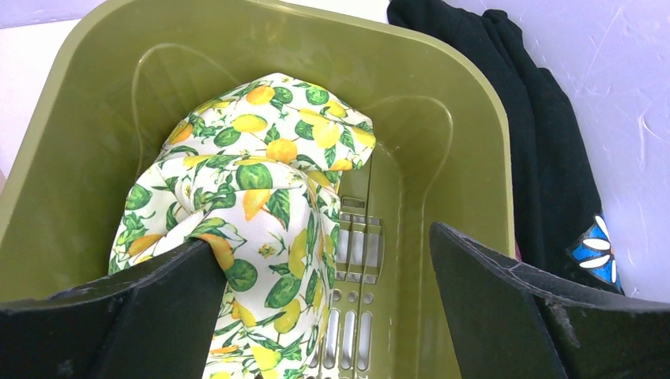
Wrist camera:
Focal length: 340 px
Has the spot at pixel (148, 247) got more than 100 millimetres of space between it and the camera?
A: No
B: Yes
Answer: B
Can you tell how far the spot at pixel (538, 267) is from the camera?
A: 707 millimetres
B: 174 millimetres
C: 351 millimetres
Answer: C
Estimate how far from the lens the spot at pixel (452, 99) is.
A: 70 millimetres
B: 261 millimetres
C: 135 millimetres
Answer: B
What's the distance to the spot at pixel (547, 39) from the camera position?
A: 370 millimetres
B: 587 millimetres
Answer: A
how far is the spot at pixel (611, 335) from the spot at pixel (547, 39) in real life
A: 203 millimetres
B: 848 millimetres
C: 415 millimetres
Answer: C
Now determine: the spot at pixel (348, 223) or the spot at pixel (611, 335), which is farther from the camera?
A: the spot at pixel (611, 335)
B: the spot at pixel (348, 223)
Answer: B
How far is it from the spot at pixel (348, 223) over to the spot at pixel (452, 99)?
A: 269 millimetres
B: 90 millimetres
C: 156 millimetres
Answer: C
